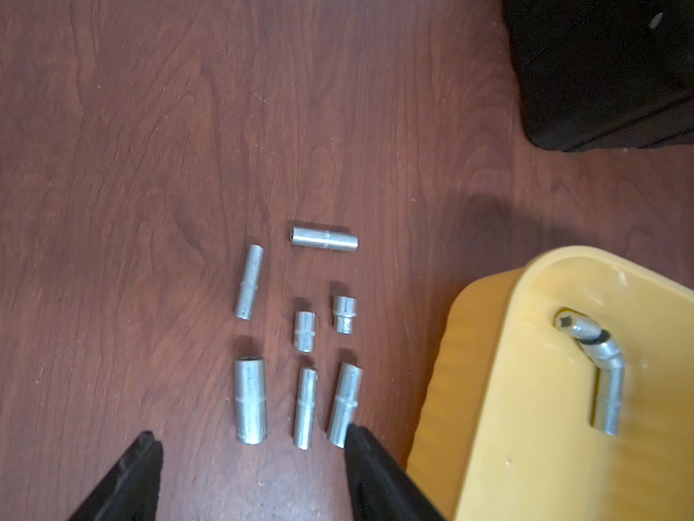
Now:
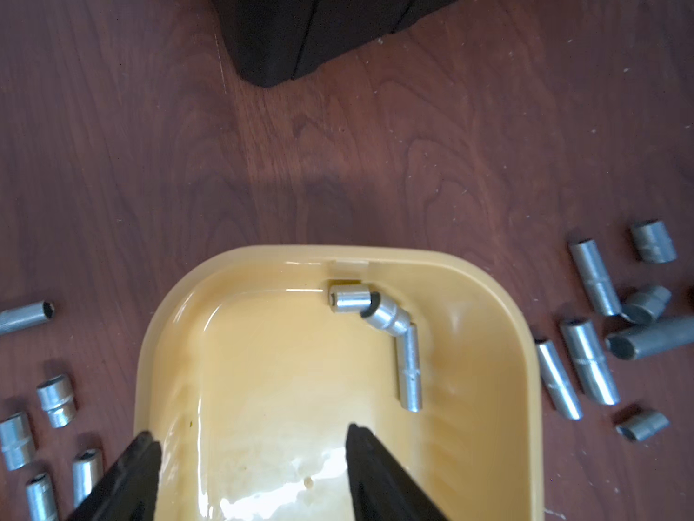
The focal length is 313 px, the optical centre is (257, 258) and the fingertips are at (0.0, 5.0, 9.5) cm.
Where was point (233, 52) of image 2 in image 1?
[533, 118]
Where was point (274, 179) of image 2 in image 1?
[530, 216]
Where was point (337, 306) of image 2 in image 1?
[572, 328]
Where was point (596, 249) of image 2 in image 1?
out of view
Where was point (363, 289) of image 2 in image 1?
[594, 323]
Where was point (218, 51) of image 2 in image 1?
[511, 111]
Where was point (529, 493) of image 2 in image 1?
out of view
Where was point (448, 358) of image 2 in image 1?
[650, 402]
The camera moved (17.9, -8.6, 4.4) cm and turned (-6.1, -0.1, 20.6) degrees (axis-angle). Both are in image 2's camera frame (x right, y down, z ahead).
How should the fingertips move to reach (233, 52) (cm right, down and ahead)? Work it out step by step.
Same point in image 1: (533, 118)
Lens distortion: small
Corrected for the turn = (533, 118) rotated by (6.1, 0.1, -20.6) degrees = (476, -21)
Disparity in x = 476 - 233 = 243 px
Pixels from centre = 476 - 257 = 219 px
Depth = (focal length * move right - pixels from centre * move ahead) / disparity = (313 * 17.9 - 219 * 4.4) / 243 = (5602.7 - 963.6) / 243 = 4639.1 / 243 = 19.1 cm
Right of the camera: about -1.5 cm
Down from the camera: about -11.8 cm
From the fingertips = (right, down, depth) - fingertips = (-1.5, -11.8, 19.1) - (0.0, 5.0, 9.5) = (-1.5, -16.8, 9.6) cm
Between the fingers? no
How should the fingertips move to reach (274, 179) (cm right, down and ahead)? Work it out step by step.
Same point in image 1: (530, 216)
Lens distortion: small
Corrected for the turn = (530, 216) rotated by (6.1, 0.1, -20.6) degrees = (502, 84)
Disparity in x = 502 - 274 = 228 px
Pixels from centre = 502 - 257 = 245 px
Depth = (focal length * move right - pixels from centre * move ahead) / disparity = (313 * 17.9 - 245 * 4.4) / 228 = (5602.7 - 1078) / 228 = 4524.7 / 228 = 19.8 cm
Right of the camera: about 1.0 cm
Down from the camera: about -4.6 cm
From the fingertips = (right, down, depth) - fingertips = (1.0, -4.6, 19.8) - (0.0, 5.0, 9.5) = (1.0, -9.6, 10.3) cm
Between the fingers? no
